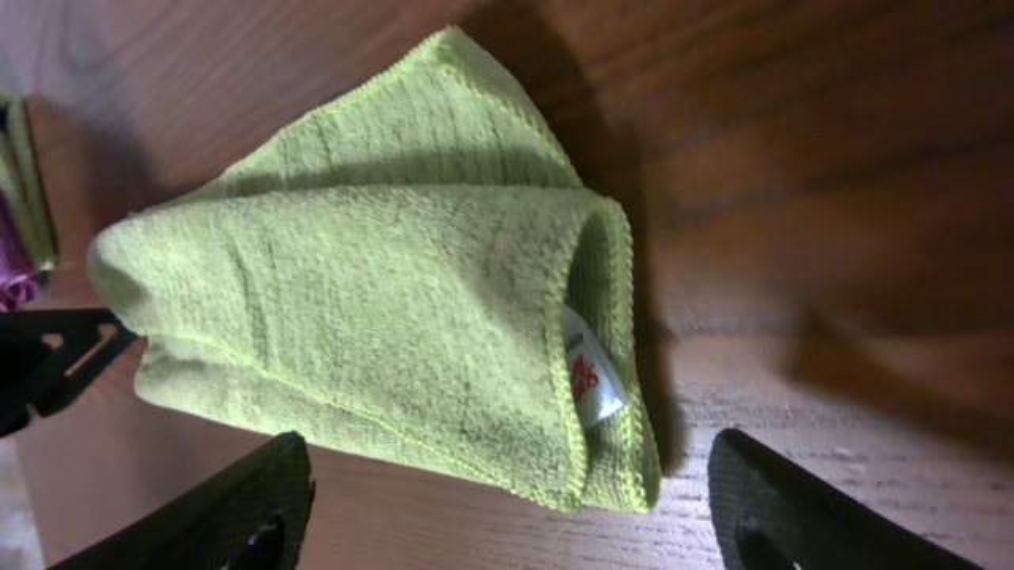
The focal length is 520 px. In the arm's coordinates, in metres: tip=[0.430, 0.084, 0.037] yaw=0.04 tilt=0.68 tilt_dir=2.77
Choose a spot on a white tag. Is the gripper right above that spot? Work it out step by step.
White tag: pixel (596, 387)
Where the gripper would land: (581, 416)
Offset right in the picture ≈ 0.000 m
Offset up in the picture ≈ 0.006 m
Picture right, in the arm's axes = (cos(yaw), sin(yaw)) = (cos(0.04), sin(0.04)) = (0.999, 0.040)
Picture up, in the arm's axes = (-sin(yaw), cos(yaw)) = (-0.040, 0.999)
Move = offset right × picture right + offset up × picture up = 0.000 × (0.999, 0.040) + 0.006 × (-0.040, 0.999) = (0.000, 0.006) m
Target = tip + move = (0.430, 0.084) + (0.000, 0.006) = (0.430, 0.090) m
Length of the move = √(0.000² + 0.006²) = 0.006 m
Lined up (within 0.02 m)? 0.006 < 0.02, so yes
